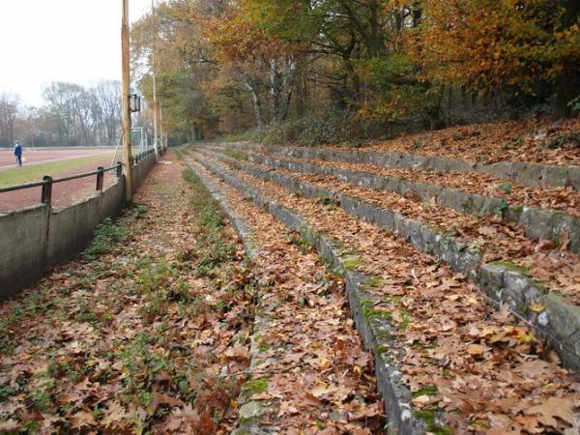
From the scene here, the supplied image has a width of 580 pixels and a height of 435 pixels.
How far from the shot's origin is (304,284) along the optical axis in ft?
14.2

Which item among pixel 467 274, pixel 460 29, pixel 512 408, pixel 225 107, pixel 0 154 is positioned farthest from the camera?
pixel 0 154

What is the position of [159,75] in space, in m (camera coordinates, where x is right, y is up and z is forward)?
(-11.41, 12.43, 35.06)

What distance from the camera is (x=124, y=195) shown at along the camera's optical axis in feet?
36.2

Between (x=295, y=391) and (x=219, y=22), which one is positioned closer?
(x=295, y=391)

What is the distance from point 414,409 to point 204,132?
46.2 meters

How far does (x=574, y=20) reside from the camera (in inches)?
281

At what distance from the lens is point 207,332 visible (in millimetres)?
4211

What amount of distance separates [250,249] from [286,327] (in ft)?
7.72

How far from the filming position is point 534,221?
138 inches

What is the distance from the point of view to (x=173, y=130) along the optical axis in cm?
5434

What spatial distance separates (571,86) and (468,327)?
24.6ft

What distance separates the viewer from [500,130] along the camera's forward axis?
852 centimetres

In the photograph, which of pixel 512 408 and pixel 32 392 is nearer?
pixel 512 408

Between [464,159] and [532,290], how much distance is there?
14.5 feet

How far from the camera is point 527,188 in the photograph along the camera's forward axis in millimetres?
4559

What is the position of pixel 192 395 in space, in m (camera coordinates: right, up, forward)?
(-0.76, -1.39, 3.12)

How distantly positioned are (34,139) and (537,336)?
289 feet

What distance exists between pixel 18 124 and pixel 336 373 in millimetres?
88194

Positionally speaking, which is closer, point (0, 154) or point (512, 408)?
point (512, 408)

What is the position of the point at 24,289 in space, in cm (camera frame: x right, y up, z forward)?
(-344, -93, 518)

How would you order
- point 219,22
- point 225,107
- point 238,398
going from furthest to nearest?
point 225,107
point 219,22
point 238,398

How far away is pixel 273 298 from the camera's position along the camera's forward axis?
409cm
